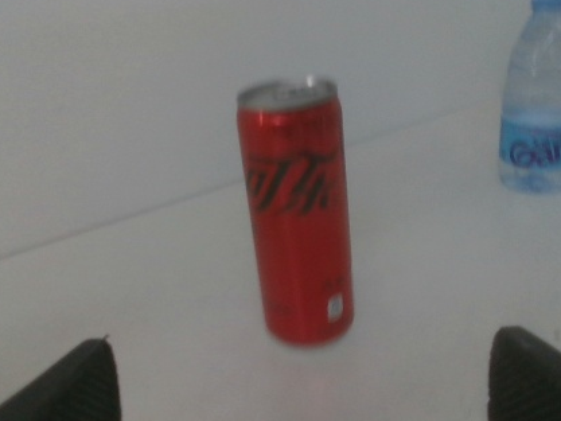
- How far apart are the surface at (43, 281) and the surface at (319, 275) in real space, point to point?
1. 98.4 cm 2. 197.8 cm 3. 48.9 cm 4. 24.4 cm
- 4.
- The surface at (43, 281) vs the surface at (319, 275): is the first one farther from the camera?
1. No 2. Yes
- 2.
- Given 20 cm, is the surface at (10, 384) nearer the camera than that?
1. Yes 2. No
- 2.
